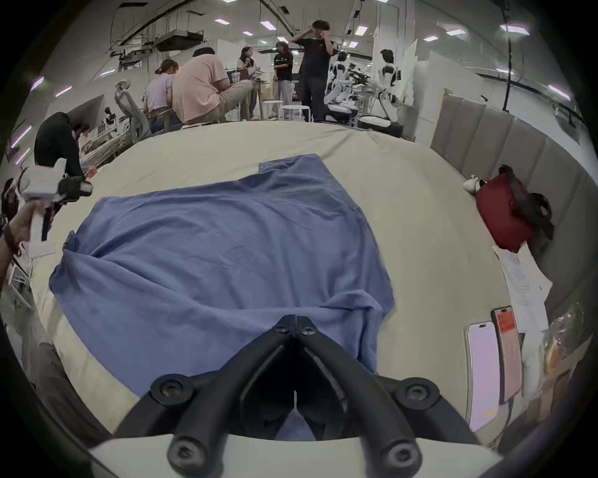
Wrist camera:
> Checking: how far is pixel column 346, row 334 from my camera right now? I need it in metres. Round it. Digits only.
0.15
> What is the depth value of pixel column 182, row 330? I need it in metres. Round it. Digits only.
0.14
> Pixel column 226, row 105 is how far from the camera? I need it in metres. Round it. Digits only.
1.07
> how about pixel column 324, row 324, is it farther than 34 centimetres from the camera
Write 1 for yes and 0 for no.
0
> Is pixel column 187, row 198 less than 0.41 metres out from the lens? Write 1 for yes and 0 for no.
1
